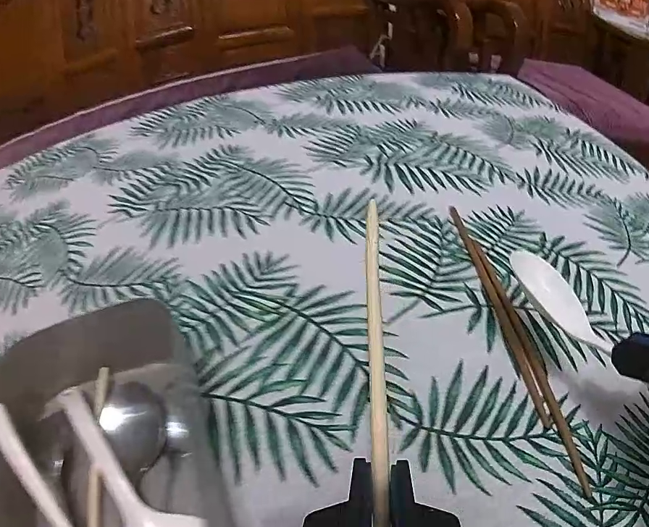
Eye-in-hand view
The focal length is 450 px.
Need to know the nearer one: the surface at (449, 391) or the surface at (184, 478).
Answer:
Between the surface at (449, 391) and the surface at (184, 478), the one closer to the camera is the surface at (184, 478).
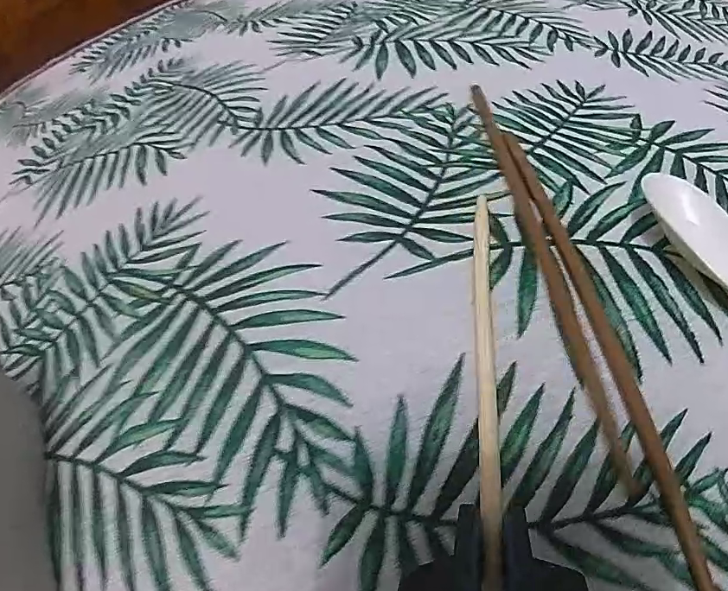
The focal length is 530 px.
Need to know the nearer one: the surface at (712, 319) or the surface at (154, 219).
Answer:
Between the surface at (712, 319) and the surface at (154, 219), the one closer to the camera is the surface at (712, 319).
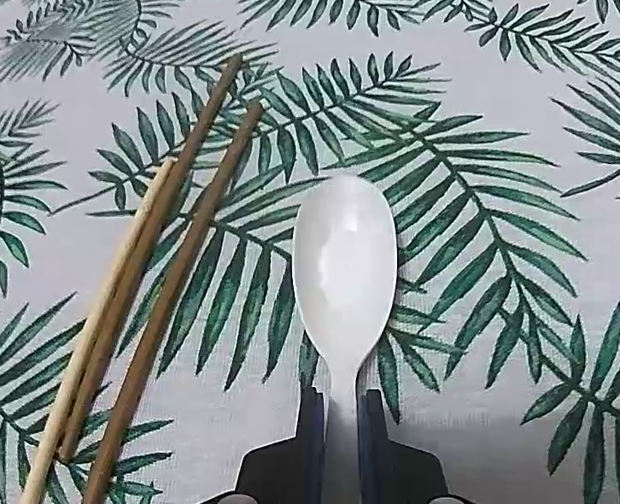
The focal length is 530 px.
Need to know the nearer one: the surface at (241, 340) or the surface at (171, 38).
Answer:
Between the surface at (241, 340) and the surface at (171, 38), the one closer to the camera is the surface at (241, 340).
